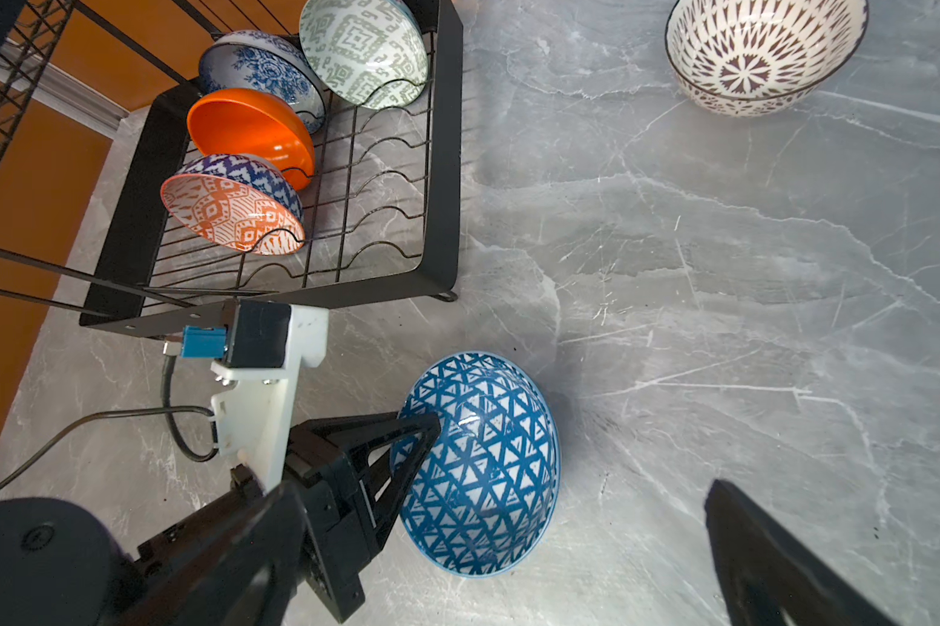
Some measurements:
Where is the bowl at (768, 22) relative to my fingertips, in my own frame?
Right 20.1 centimetres, up 10.6 centimetres, forward 28.2 centimetres
